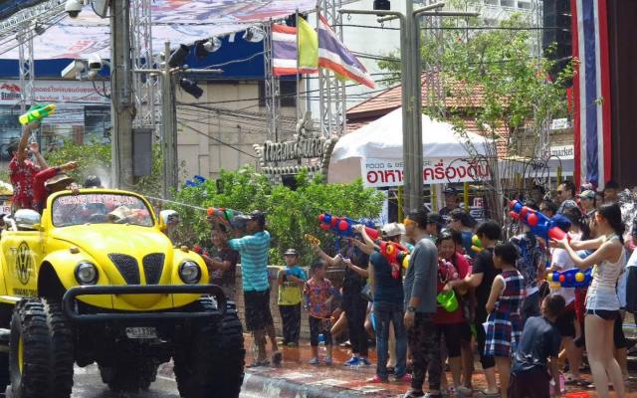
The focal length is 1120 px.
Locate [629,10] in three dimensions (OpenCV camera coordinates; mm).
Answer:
(4876, -2957, 17625)

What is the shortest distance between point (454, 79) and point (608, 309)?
23.9 ft

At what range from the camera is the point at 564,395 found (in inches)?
444

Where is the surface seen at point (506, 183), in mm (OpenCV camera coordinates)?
(2643, -217, 15836)

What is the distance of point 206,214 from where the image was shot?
19734mm

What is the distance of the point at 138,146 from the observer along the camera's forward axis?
65.5ft

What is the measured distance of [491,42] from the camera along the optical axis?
41.0 metres

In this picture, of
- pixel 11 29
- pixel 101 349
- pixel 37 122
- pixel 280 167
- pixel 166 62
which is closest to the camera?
pixel 101 349

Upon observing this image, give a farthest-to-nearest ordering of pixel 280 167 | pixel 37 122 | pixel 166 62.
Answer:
pixel 280 167, pixel 166 62, pixel 37 122

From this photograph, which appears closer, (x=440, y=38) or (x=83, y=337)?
(x=83, y=337)

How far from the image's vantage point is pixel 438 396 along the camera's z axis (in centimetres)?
1118

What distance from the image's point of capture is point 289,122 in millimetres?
53188

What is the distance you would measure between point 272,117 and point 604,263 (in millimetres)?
30404

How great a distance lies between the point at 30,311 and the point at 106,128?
4560cm

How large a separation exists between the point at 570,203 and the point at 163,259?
507 centimetres

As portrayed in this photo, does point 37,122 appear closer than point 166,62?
Yes

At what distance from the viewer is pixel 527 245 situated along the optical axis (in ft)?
39.2

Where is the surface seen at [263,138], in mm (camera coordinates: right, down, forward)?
(-2813, -3067, 57250)

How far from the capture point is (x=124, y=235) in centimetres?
1098

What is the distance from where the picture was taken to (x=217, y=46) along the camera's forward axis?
112ft

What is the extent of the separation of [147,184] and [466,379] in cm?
2021

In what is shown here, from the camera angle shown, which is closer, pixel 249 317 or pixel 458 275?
pixel 458 275

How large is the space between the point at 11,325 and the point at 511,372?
4.68 m
